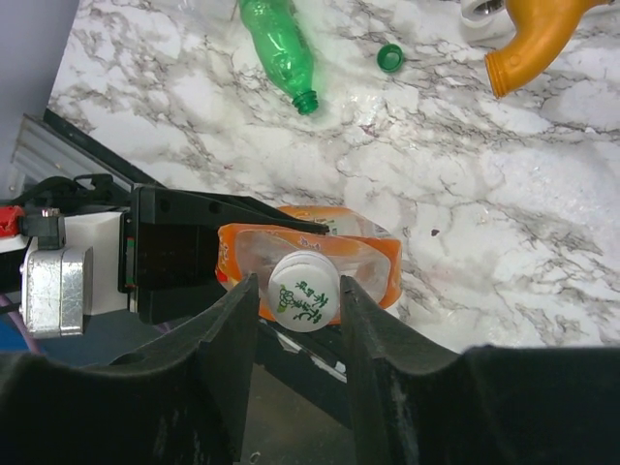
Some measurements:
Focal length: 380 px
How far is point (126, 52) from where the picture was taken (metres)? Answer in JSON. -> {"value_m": 0.579}
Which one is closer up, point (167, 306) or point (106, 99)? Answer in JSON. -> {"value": "point (167, 306)"}
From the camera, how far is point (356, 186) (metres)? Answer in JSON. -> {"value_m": 0.480}
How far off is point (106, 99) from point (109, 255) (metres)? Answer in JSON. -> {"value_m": 0.492}
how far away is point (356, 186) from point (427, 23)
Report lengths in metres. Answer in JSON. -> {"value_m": 0.204}
